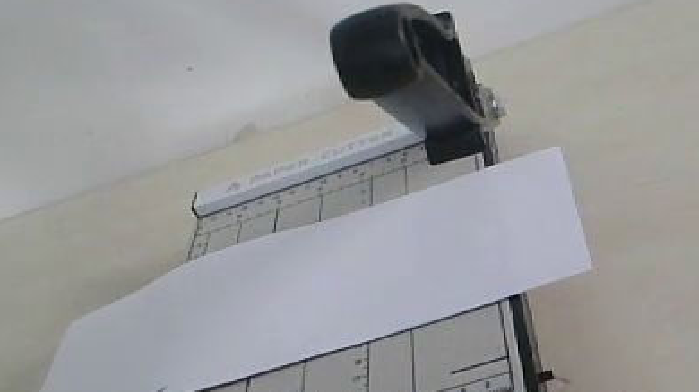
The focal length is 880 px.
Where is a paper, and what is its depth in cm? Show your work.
Location: (266, 303)
Edges: (42, 387), (573, 200)
Size in the image = √((573 - 42)² + (387 - 200)²) = 563 px
Real size ≈ 27.9 cm
Depth = focal length × real size / size in the image = 880 × 27.9 / 563 = 43.6 cm
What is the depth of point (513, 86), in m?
0.587
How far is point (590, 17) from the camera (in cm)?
61.6
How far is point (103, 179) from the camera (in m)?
0.683
